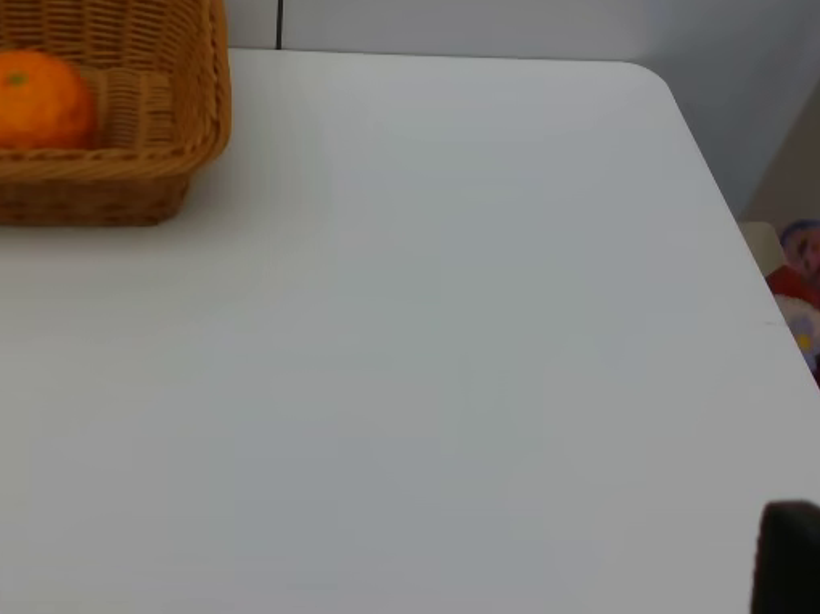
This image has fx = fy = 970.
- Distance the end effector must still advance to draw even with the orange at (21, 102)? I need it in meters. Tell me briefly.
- Roughly 0.405 m.
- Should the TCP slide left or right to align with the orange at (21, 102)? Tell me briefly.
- I'm going with left.
